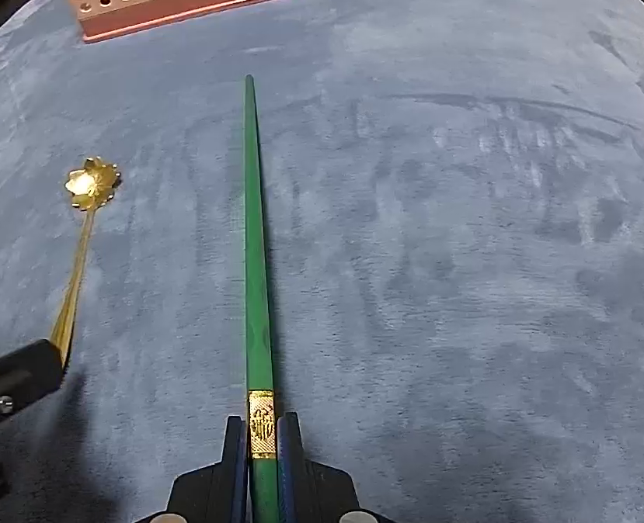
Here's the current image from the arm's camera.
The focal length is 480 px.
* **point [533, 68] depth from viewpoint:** 24.6 cm.
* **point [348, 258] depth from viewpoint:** 18.2 cm.
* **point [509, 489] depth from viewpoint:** 12.7 cm.
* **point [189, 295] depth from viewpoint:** 18.1 cm.
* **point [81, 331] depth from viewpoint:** 17.7 cm.
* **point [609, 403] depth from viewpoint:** 13.7 cm.
